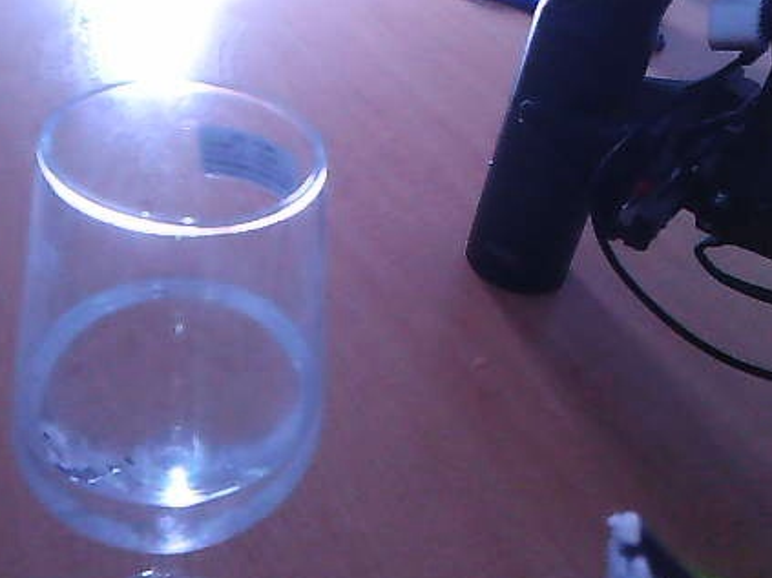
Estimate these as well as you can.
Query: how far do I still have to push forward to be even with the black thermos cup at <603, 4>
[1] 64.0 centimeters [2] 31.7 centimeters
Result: [2]
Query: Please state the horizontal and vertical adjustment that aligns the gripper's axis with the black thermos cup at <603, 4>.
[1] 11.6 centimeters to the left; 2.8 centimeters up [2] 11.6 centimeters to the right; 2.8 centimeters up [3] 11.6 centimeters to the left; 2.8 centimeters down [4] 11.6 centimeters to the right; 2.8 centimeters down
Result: [4]
